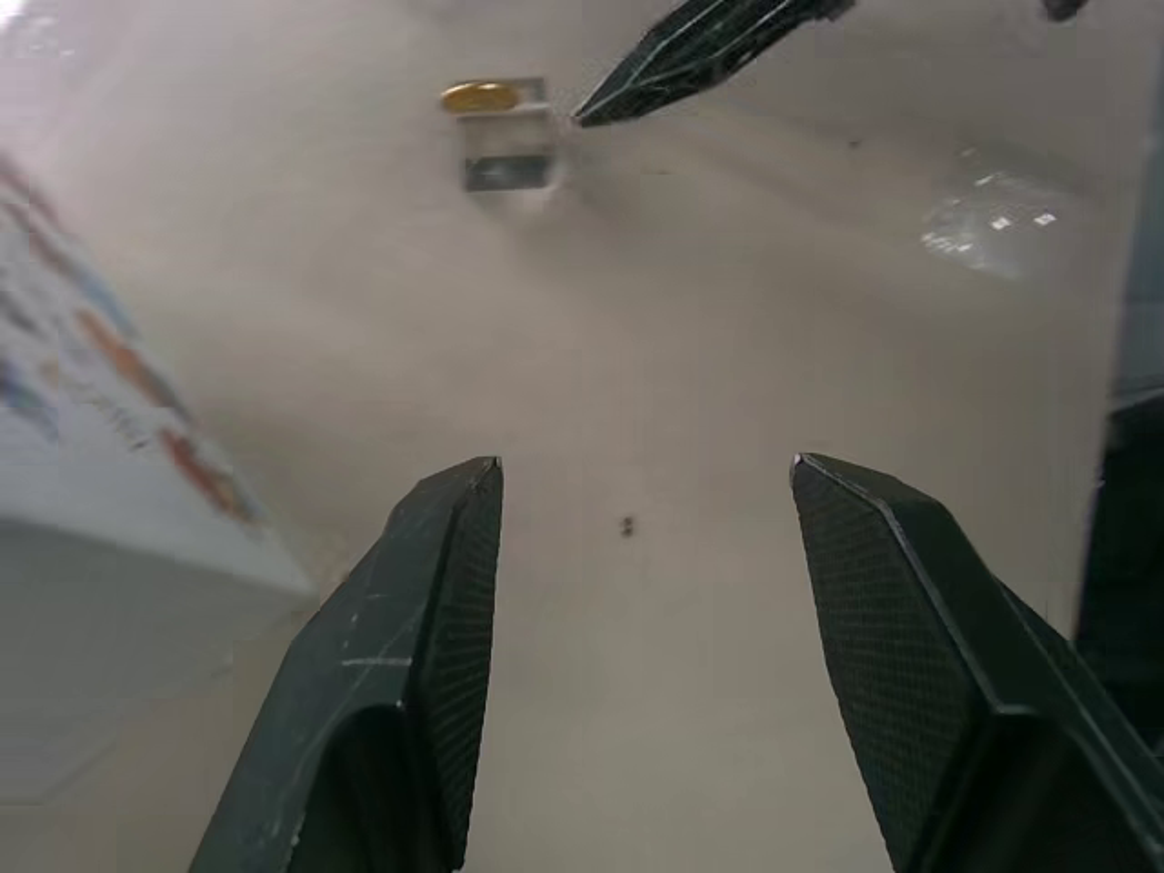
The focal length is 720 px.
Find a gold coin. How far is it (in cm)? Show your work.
Pixel: (462, 99)
Edge pixels: (442, 99), (518, 95)
Apparent span = sqrt((518 - 442)^2 + (99 - 95)^2) = 76 px
Real span: about 2.4 cm
Depth = focal length * real span / apparent span = 720 * 2.4 / 76 = 22.7 cm
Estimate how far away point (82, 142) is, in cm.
23.1
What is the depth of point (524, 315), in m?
0.21
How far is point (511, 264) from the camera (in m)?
0.21
